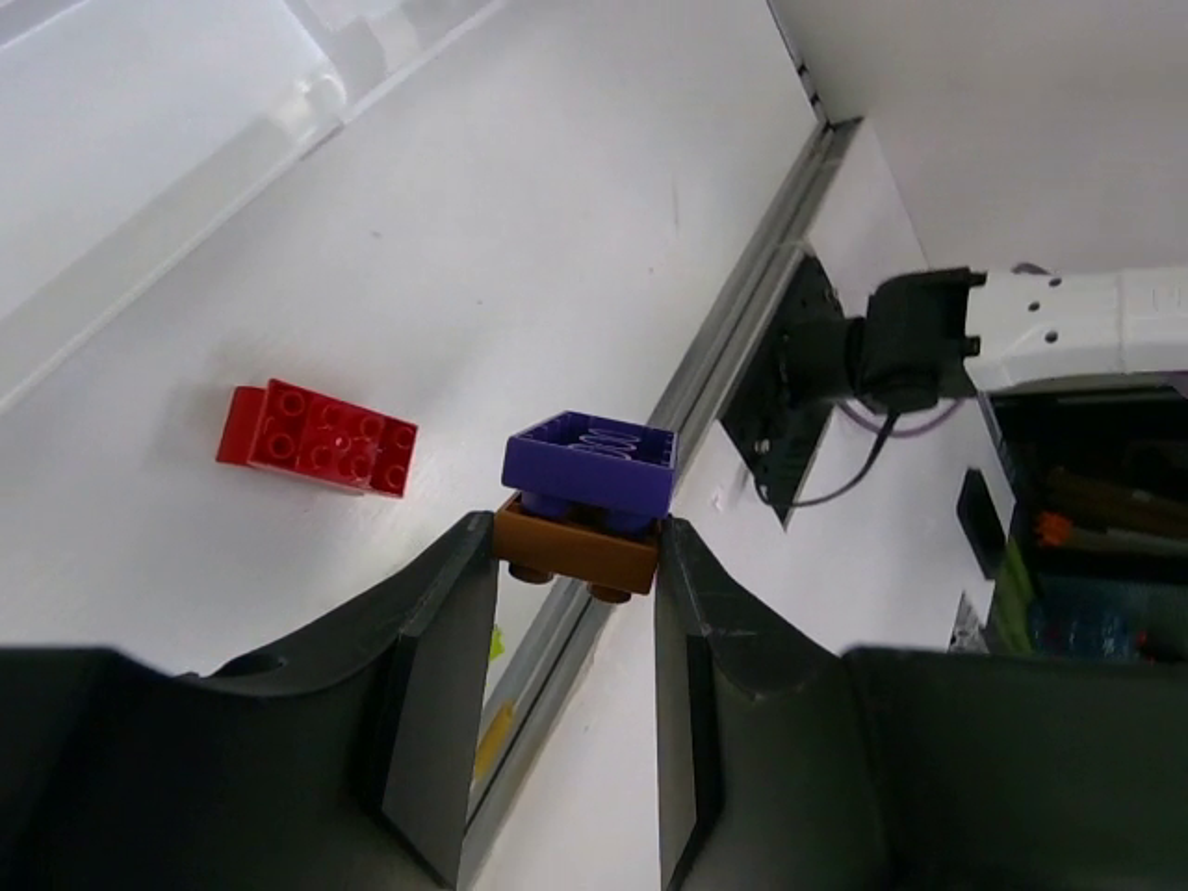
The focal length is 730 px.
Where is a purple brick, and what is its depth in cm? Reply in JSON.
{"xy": [583, 459], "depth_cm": 13.5}
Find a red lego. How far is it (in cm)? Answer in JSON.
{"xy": [286, 427], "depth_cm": 26.8}
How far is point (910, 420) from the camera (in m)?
0.761
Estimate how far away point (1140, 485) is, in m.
4.048
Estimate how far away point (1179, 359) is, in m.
0.390
